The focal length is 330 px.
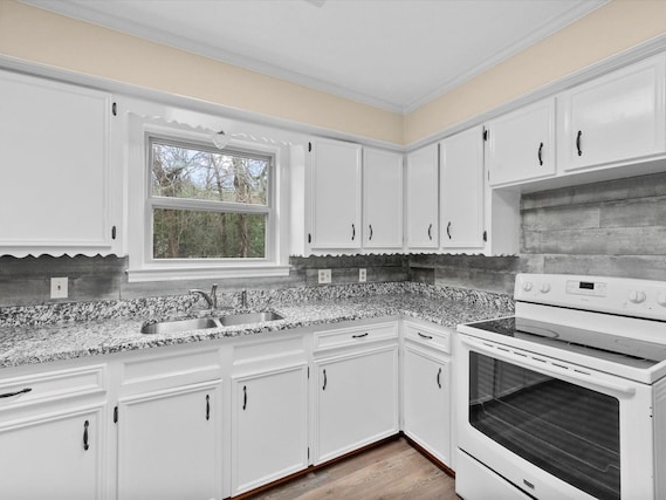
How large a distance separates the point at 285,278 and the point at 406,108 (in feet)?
5.94

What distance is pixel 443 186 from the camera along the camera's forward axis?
7.95ft

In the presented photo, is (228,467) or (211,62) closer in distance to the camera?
(228,467)

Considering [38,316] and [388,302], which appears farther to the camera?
[388,302]

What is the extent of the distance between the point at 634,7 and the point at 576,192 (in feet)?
2.92

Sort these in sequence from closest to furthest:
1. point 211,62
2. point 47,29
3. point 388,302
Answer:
1. point 47,29
2. point 211,62
3. point 388,302

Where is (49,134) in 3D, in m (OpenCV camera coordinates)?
(-1.37, -0.56, 1.61)

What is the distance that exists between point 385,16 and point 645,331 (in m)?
2.03

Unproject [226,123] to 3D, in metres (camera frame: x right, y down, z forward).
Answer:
(-0.69, -0.82, 2.15)

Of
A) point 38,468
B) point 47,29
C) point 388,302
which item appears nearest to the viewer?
point 38,468

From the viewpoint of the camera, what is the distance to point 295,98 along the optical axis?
7.88ft

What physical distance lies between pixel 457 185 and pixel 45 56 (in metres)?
2.47

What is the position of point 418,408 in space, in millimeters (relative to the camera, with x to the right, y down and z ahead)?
(565, 1045, 2181)

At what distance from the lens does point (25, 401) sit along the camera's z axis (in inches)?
51.9

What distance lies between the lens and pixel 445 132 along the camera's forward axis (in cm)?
239

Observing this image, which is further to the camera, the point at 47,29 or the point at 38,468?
the point at 47,29

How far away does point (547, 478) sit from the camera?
1.36 meters

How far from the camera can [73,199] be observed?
1674mm

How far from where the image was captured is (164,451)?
1.58 metres

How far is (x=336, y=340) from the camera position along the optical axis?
2.06m

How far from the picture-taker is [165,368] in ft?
5.22

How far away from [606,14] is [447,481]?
104 inches

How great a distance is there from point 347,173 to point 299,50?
0.86m
